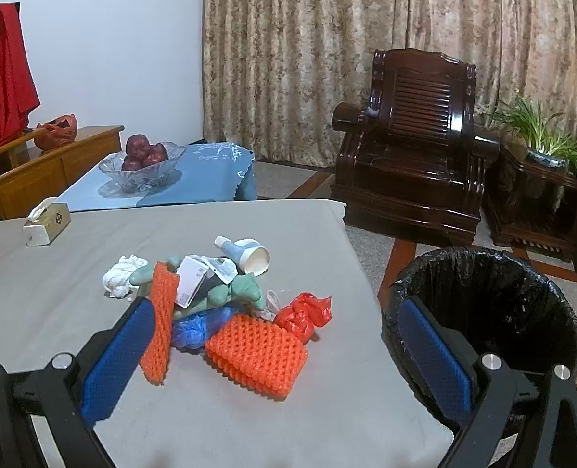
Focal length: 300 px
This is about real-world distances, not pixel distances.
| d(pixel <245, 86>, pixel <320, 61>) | 2 ft |
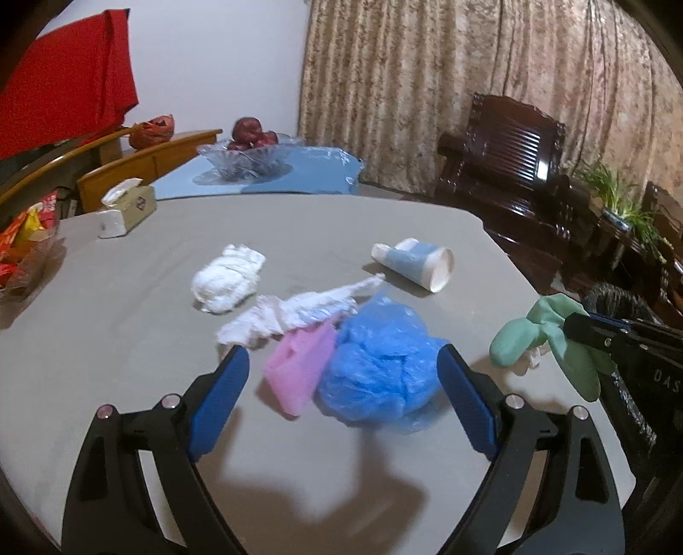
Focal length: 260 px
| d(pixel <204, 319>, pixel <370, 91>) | 7 ft |
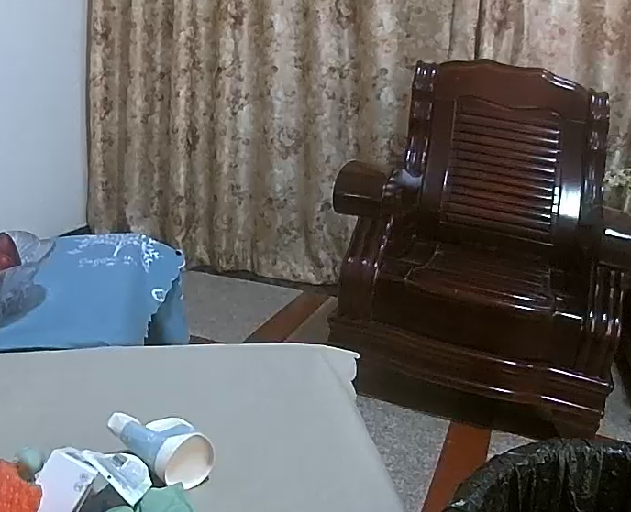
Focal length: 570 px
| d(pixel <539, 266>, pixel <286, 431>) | 5 ft |
